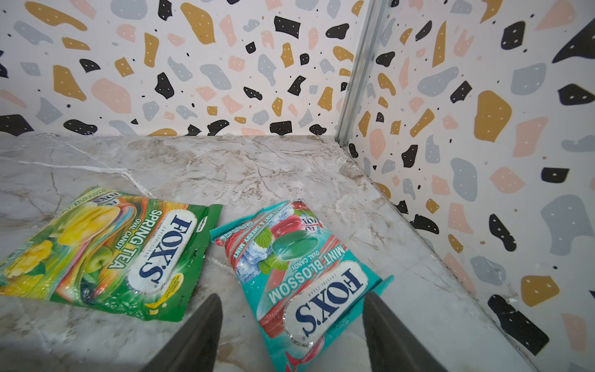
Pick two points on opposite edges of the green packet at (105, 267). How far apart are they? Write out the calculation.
Actual span ~ 12.4 cm
Endpoints: (99, 310), (117, 191)
Apparent span = sqrt((117 - 99)**2 + (310 - 191)**2) = 120 px
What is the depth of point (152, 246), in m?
0.212
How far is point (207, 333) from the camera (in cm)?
7.8
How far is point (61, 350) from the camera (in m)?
0.158
